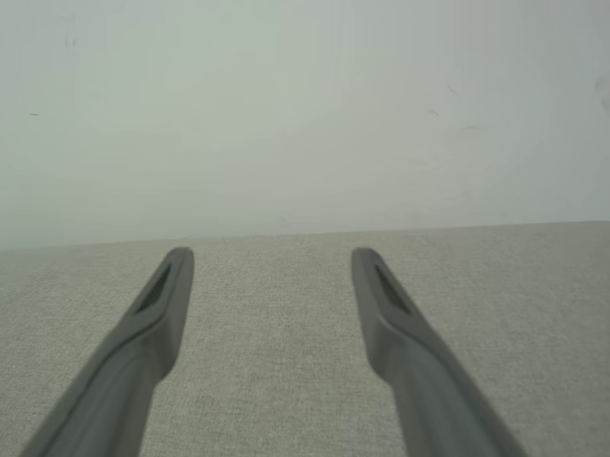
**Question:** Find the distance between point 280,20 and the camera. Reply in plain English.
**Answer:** I'd say 20.4 inches.

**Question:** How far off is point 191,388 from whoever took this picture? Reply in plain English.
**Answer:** Its depth is about 10.1 inches.

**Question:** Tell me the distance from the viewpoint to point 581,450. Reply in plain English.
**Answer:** Looks like 8.2 inches.

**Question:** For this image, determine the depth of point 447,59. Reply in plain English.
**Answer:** About 20.7 inches.

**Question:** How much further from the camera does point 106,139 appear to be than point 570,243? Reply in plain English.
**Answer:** About 8.1 inches further away.

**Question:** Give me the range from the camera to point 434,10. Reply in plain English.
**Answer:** The camera is 19.8 inches from point 434,10.

